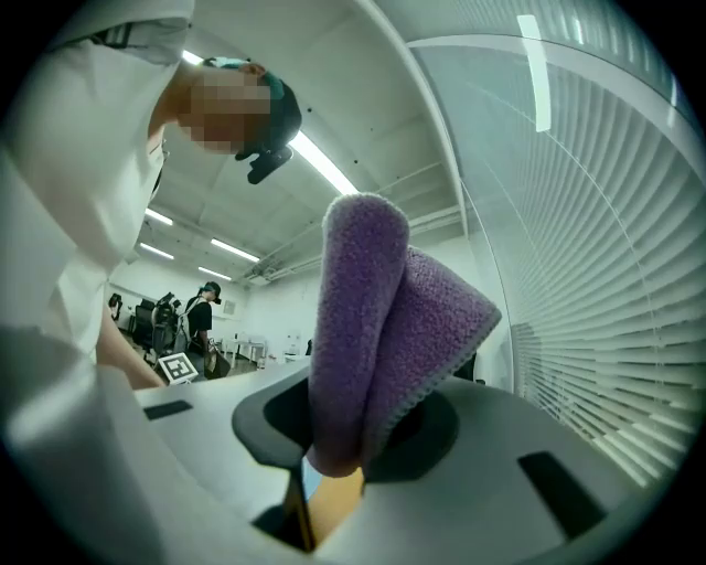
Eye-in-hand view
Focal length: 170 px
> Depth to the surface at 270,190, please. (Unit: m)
The depth is 3.044 m.
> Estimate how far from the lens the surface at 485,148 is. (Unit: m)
Maybe 0.485 m.
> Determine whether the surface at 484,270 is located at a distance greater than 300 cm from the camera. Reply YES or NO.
NO
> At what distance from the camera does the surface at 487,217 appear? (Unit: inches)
Approximately 34.3 in.
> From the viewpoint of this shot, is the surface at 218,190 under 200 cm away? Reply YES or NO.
NO
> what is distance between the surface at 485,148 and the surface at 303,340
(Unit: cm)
419.9 cm or so.
